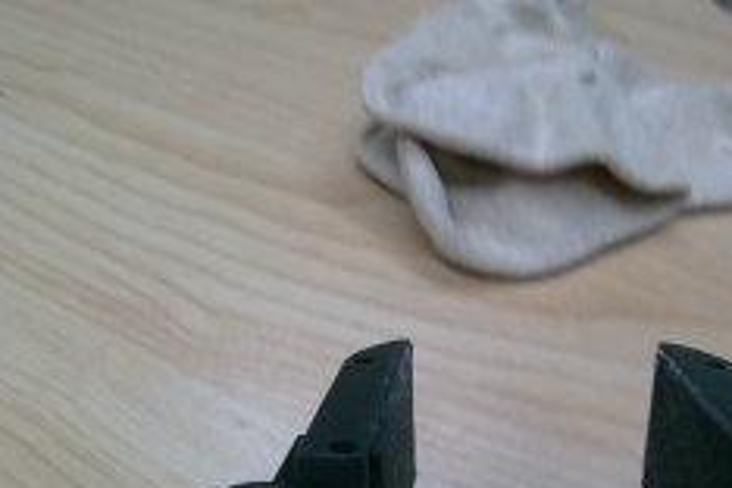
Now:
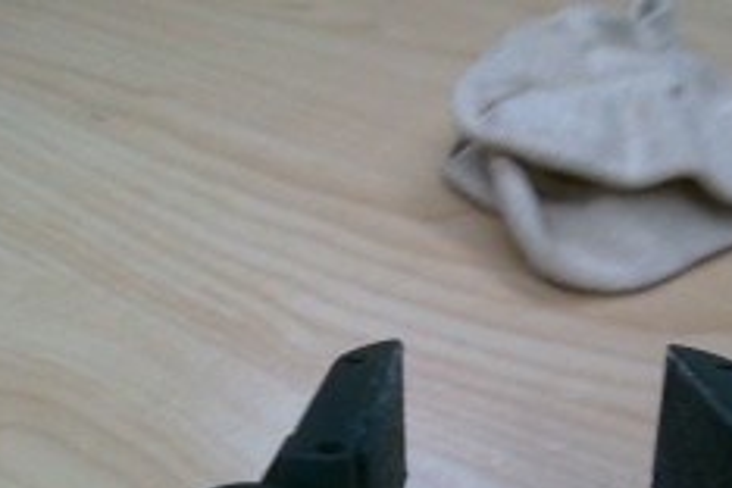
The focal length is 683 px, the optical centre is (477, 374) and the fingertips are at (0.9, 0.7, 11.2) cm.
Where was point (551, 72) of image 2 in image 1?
[462, 55]
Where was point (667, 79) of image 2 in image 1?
[580, 66]
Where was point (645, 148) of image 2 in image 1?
[554, 134]
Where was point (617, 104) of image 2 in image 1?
[528, 90]
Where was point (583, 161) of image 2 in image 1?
[491, 145]
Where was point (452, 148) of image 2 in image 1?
[364, 132]
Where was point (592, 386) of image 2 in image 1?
[490, 370]
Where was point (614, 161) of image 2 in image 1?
[522, 146]
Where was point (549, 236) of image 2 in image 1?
[454, 220]
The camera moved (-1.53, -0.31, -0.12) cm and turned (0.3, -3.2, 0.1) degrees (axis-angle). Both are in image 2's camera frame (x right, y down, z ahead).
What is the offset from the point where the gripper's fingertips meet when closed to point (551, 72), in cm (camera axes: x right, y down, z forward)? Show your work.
Match in image 1: (462, 55)
Lens distortion: small
Without the rotation = (462, 55) rotated by (-0.3, 3.2, -0.1) degrees = (500, 59)
Parallax in x = 500 - 551 = -51 px
Pixels from centre = 500 - 477 = 23 px
Depth = (focal length * move right - pixels from centre * move ahead) / parallax = (683 * (-1.53) - 23 * (-0.12)) / (-51) = (-1044.99 - (-2.76)) / (-51) = -1042.23 / (-51) = 20.4 cm
Right of the camera = (x - centre x) * depth / focal length = (551 - 477) * 20.4 / 683 = 2.2 cm
Down from the camera = (y - centre y) * depth / focal length = (72 - 374) * 20.4 / 683 = -9.0 cm
From the fingertips = (right, down, depth) - fingertips = (2.2, -9.0, 20.4) - (0.9, 0.7, 11.2) = (1.3, -9.7, 9.2) cm
Between the fingers? no
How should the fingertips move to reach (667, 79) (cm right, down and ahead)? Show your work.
Match in image 1: (580, 66)
Lens distortion: small
Without the rotation = (580, 66) rotated by (-0.3, 3.2, -0.1) degrees = (619, 67)
Parallax in x = 619 - 667 = -48 px
Pixels from centre = 619 - 477 = 142 px
Depth = (focal length * move right - pixels from centre * move ahead) / parallax = (683 * (-1.53) - 142 * (-0.12)) / (-48) = (-1044.99 - (-17.04)) / (-48) = -1027.95 / (-48) = 21.4 cm
Right of the camera = (x - centre x) * depth / focal length = (667 - 477) * 21.4 / 683 = 6.0 cm
Down from the camera = (y - centre y) * depth / focal length = (79 - 374) * 21.4 / 683 = -9.2 cm
From the fingertips = (right, down, depth) - fingertips = (6.0, -9.2, 21.4) - (0.9, 0.7, 11.2) = (5.1, -9.9, 10.2) cm
Between the fingers? no
